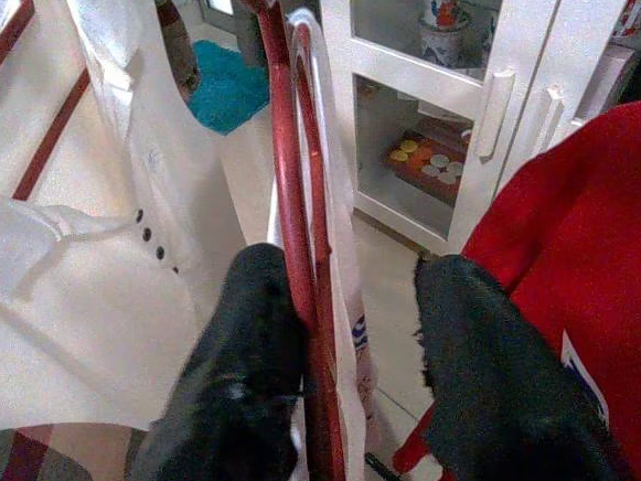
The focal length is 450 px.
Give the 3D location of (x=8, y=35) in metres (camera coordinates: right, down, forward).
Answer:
(-0.163, -0.107, 0.228)

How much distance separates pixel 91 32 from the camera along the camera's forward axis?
26.7cm

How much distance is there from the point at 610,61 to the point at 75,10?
1.798 feet

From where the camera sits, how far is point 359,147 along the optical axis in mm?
902

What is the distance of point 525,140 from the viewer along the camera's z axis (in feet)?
2.031

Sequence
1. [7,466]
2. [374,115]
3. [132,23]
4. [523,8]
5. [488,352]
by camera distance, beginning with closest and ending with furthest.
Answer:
1. [488,352]
2. [7,466]
3. [132,23]
4. [523,8]
5. [374,115]

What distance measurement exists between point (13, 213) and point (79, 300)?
0.077 meters

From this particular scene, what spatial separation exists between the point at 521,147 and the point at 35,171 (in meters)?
0.598

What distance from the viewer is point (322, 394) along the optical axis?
7.1cm

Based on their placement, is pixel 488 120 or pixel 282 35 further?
pixel 488 120

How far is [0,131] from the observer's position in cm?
23.1

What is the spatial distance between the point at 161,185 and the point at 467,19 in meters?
0.672

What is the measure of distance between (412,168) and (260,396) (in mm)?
990

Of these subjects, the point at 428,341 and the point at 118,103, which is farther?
the point at 118,103

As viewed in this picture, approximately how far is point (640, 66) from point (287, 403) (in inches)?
25.24

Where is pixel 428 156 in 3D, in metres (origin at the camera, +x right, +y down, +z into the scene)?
(0.251, -0.197, 1.022)

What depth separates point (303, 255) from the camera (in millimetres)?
79

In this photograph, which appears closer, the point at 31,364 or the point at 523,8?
the point at 31,364

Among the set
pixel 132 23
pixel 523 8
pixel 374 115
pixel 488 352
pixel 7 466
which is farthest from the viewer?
pixel 374 115

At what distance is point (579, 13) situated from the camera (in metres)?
0.470

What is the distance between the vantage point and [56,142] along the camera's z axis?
26.8cm

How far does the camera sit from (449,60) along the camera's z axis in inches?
32.67

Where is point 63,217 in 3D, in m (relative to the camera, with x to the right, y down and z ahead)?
(-0.144, -0.013, 0.248)
